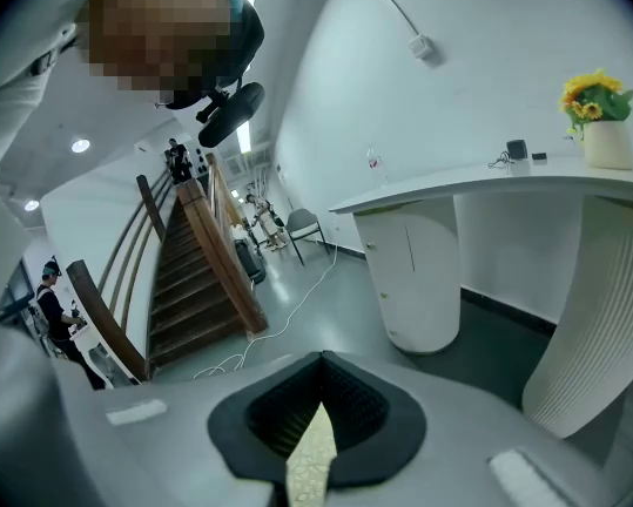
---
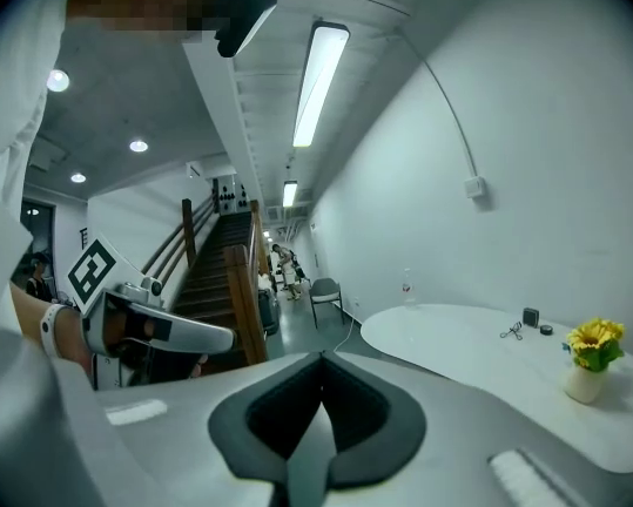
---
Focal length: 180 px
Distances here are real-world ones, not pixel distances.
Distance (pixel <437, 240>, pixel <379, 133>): 100.0 cm.
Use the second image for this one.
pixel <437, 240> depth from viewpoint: 94.7 cm.
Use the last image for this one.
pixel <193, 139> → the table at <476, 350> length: 708.0 cm.
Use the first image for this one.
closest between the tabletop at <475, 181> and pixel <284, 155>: The tabletop at <475, 181>.
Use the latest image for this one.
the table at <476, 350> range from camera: 40.7 cm.
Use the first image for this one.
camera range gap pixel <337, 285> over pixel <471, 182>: 148.4 cm.
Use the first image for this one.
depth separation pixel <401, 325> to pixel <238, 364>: 40.4 cm.
